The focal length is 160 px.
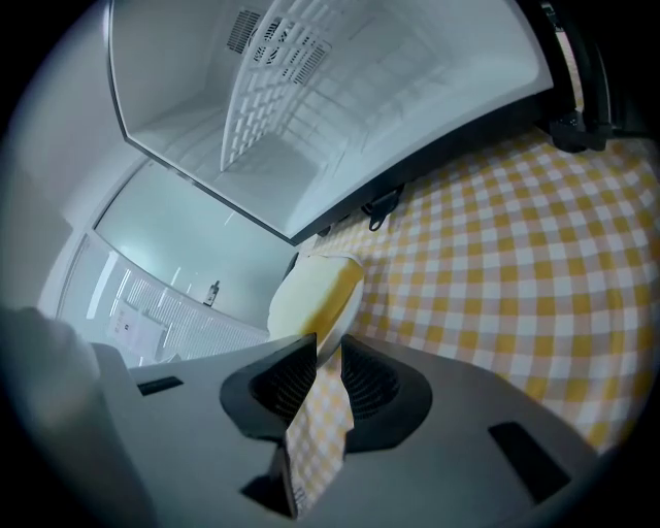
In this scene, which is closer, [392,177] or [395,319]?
[395,319]

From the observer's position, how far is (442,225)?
0.360 feet

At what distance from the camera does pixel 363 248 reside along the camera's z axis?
188 mm

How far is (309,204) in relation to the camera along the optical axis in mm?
266

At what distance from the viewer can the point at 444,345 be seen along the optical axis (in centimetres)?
7.3

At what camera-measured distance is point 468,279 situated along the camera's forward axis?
7.8 centimetres

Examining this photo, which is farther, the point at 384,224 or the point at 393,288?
the point at 384,224

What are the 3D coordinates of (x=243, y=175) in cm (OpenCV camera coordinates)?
(-15.7, -15.8, 24.4)

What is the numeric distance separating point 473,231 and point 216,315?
142.2cm

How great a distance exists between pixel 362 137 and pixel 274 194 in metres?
0.186

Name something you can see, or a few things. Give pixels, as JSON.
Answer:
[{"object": "plate", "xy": [335, 315]}, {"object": "bread", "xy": [310, 294]}]

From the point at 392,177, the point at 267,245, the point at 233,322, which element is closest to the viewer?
the point at 392,177

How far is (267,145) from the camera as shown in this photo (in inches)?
10.93

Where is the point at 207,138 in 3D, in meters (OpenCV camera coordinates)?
(-0.234, -0.237, 0.205)

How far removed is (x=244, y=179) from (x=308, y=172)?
14.7 centimetres

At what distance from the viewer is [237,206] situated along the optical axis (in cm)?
24.1

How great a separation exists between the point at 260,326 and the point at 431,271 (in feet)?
4.614

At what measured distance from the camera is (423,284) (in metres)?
0.105
